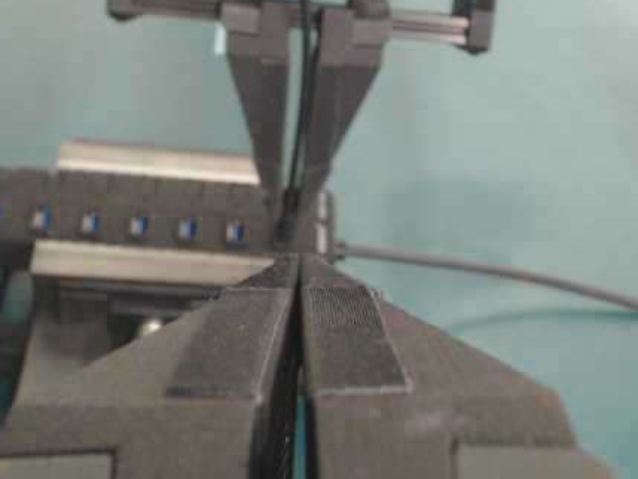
The scene depth at point (378,145) is 0.515 m.
The actual distance between point (394,384) and point (310,283) is close to 0.034 m.
Seen from the camera, point (310,283) lies at a depth of 0.096 m.
The camera sees point (72,49) at a depth of 0.541 m.
The straight-line distance between point (585,229) and point (101,170) is 0.250 m.
